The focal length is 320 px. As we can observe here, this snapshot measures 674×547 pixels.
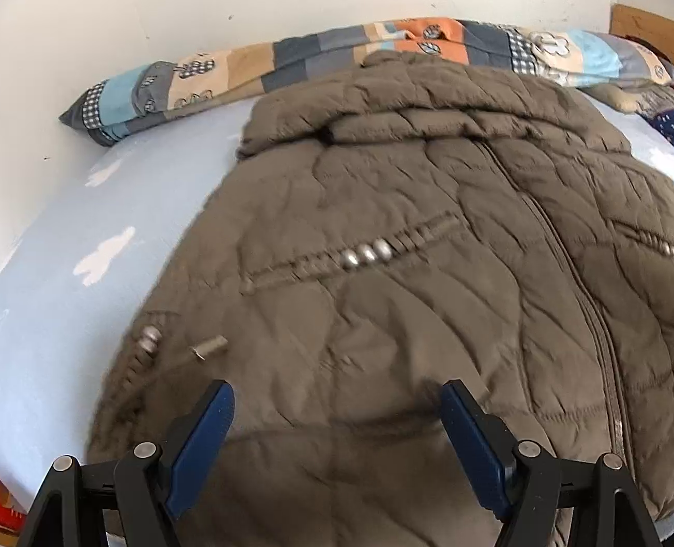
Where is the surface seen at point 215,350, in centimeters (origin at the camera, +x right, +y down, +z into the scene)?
(-5.7, 3.6, 13.8)

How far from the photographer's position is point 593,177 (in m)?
0.204

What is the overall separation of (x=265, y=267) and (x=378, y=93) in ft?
0.702

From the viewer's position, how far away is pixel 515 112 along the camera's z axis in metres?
0.259

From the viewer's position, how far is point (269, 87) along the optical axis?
659mm

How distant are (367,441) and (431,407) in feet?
0.092

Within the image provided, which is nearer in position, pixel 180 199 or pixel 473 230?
pixel 473 230

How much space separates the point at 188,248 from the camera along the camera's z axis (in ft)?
0.671

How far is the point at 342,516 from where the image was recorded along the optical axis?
0.088m

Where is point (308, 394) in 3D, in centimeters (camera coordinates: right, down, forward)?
(-1.2, 4.9, 12.2)

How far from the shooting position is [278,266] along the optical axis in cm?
17.6

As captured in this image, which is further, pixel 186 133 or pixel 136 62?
pixel 136 62

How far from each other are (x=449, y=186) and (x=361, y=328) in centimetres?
12.8

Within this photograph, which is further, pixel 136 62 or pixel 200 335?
pixel 136 62

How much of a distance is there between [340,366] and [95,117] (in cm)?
94.6

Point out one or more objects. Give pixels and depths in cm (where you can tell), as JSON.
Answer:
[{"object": "white wall", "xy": [185, 11]}, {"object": "coat", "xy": [418, 285], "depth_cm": 15.0}, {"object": "patchwork pillow", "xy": [247, 71], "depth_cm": 63.1}]

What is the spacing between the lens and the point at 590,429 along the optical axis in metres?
0.089

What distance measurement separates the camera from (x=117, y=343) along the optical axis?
20.1 cm
